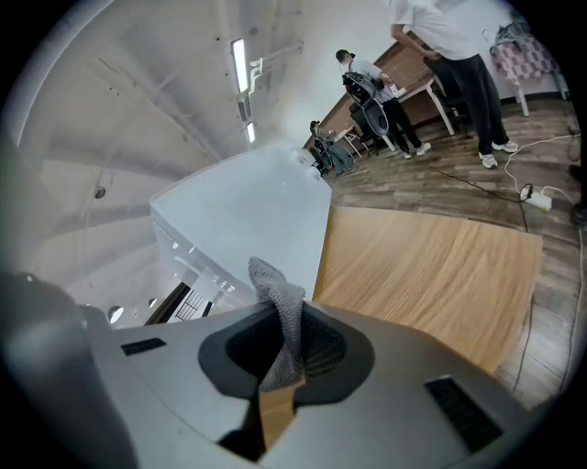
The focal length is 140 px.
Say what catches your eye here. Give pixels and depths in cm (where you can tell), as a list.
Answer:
- white power strip [537,198]
- strip light [240,53]
- grey mesh cloth [286,311]
- wooden table [431,275]
- white microwave [248,215]: 19.3 cm
- dark plank floor [441,179]

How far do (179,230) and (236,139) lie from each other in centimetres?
586.5

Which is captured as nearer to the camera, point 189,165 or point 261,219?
point 261,219

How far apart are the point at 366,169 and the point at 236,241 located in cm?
295.2

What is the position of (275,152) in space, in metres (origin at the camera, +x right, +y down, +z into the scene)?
(-0.047, -0.219, 0.344)

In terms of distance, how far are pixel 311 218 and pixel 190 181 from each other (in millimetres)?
235

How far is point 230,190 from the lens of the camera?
19.3cm

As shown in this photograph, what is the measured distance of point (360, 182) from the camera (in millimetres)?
2209

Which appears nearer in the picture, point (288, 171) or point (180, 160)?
point (288, 171)

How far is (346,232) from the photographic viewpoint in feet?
0.929

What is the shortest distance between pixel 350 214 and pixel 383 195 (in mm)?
1602

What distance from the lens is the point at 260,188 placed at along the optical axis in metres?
0.239

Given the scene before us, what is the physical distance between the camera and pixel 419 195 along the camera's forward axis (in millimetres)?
1057

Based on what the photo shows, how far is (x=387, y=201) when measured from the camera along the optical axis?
139.2cm

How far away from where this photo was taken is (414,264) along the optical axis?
13.2 cm

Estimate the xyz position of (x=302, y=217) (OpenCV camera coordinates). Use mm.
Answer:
(19, -32, 281)

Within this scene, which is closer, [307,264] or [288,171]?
[307,264]

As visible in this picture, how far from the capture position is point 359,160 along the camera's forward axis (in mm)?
2945
